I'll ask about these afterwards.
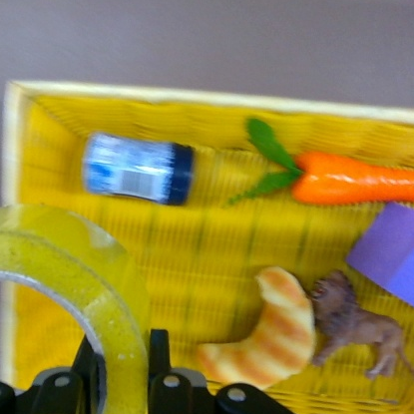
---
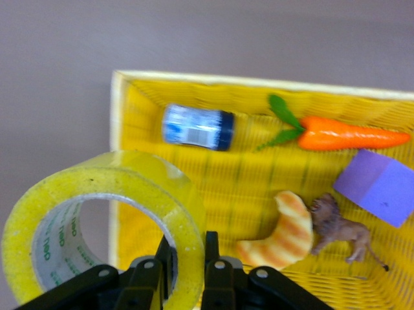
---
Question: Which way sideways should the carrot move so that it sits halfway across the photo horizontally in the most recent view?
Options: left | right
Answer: left

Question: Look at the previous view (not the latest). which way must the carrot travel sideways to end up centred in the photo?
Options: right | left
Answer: left

